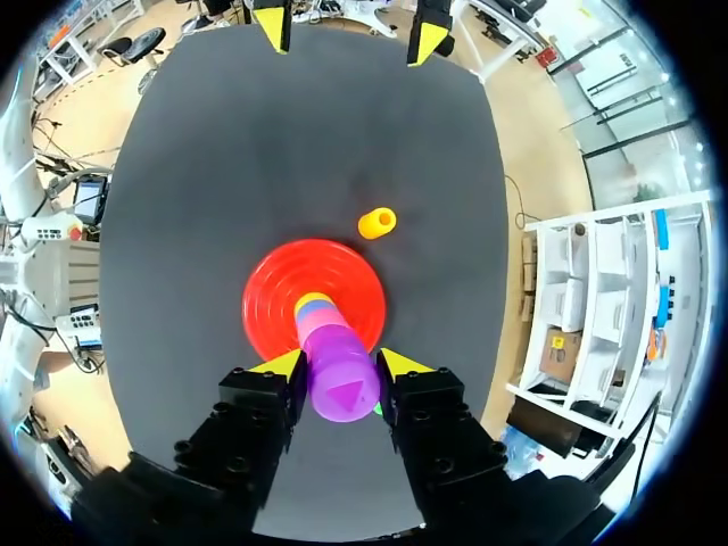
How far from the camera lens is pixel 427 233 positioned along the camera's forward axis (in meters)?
0.323

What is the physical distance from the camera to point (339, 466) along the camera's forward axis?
295mm

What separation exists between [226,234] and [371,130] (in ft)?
0.799

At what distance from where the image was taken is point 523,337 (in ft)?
4.263

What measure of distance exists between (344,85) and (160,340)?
46.0cm

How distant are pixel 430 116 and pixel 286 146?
0.788 ft

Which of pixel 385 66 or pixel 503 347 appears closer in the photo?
pixel 385 66

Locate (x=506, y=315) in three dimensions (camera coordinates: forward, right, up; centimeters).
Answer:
(125.3, 98.0, -31.3)

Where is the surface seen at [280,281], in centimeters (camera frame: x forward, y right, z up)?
(25.8, -7.7, -1.7)

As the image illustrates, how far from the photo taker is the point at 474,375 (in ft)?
1.138

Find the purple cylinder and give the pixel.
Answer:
[340, 381]

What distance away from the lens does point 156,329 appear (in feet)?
0.792

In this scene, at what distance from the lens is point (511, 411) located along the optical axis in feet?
4.249

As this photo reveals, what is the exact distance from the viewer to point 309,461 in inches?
11.21

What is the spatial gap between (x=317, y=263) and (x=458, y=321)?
0.758ft

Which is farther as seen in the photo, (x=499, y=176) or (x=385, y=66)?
(x=499, y=176)

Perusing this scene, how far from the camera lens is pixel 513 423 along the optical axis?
1221mm
